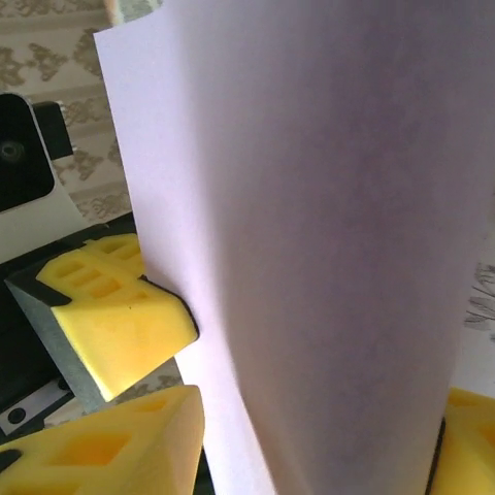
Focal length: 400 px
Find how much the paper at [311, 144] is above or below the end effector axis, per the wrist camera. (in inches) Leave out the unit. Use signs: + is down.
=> -2.4
